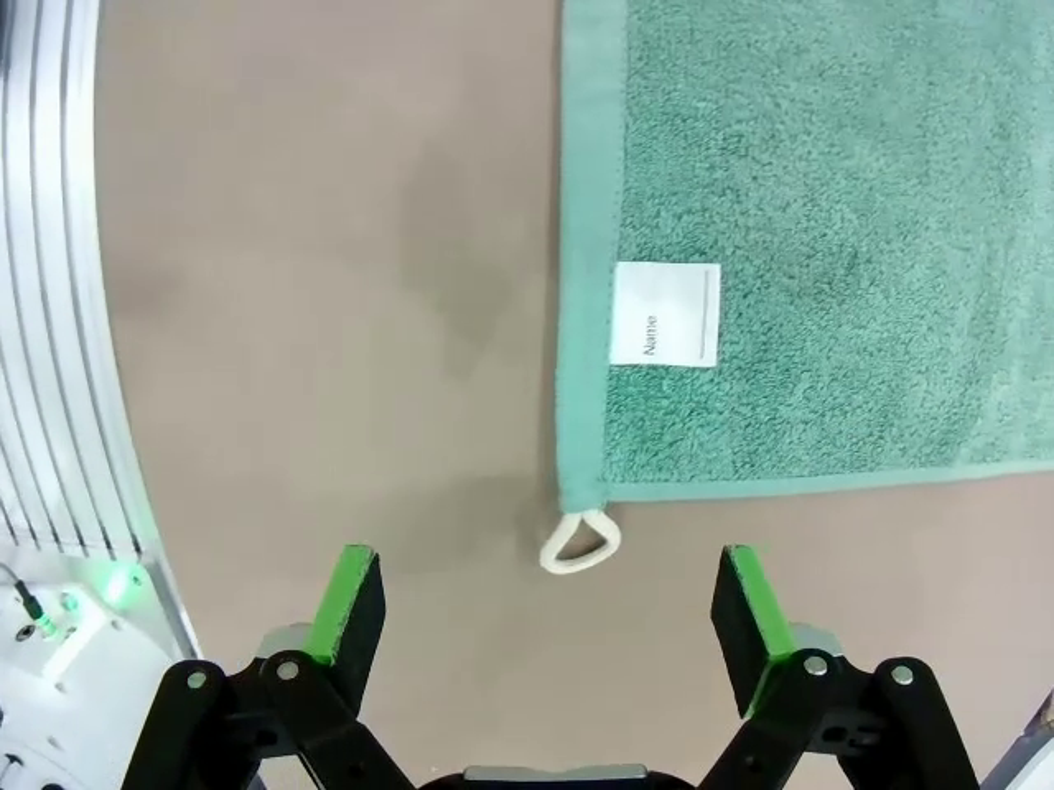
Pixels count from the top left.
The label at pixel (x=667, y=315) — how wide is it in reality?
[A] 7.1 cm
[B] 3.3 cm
[B] 3.3 cm
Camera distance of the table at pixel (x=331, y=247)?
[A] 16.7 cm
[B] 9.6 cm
[A] 16.7 cm
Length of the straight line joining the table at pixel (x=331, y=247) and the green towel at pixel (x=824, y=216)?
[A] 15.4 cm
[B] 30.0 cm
[A] 15.4 cm
